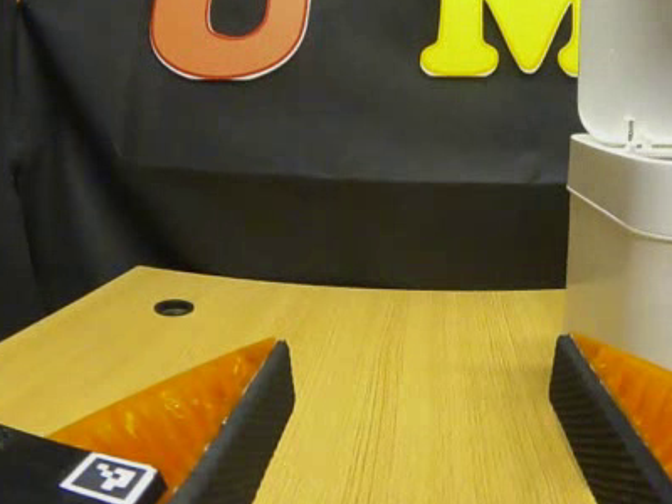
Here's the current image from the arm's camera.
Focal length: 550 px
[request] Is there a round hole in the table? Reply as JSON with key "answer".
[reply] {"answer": "yes"}
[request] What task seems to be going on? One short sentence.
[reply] An open, empty gripper is held over a table near a white bin with its lid up, but the exact task isn't clear.
[request] Range to point (301, 291)?
[reply] 28.4 inches
[request] Can you tell how far point (273, 54) is from the camera?
[reply] 27.9 inches
[request] I want to know how far the wooden table located at (399, 484) is from the camera.
[reply] 14.0 inches
[request] Say how far the wooden table located at (399, 484) is from point (103, 93).
[reply] 28.8 inches
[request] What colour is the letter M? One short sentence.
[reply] The letter M is yellow.
